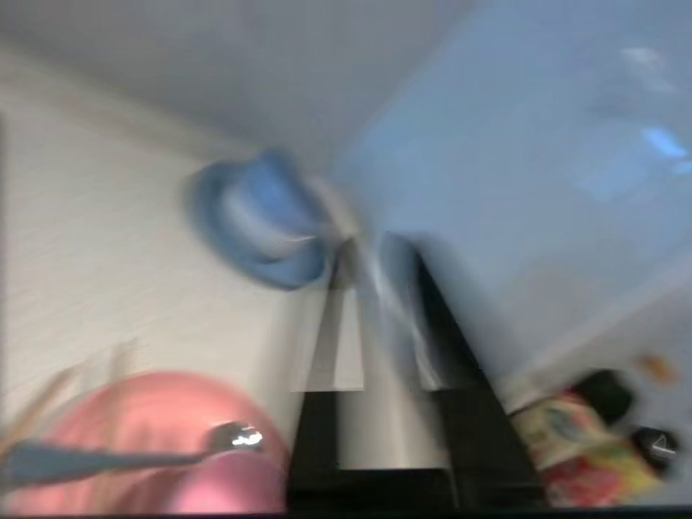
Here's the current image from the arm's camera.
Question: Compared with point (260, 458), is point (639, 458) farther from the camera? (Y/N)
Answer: Y

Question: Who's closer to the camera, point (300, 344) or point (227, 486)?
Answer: Point (227, 486) is closest.

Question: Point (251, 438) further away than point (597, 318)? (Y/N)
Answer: N

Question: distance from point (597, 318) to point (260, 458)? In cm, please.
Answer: I get 34.6 centimeters.

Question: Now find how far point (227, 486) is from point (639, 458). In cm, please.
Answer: Best guess: 46.3 centimeters.

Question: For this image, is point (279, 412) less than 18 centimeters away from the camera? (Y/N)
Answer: N

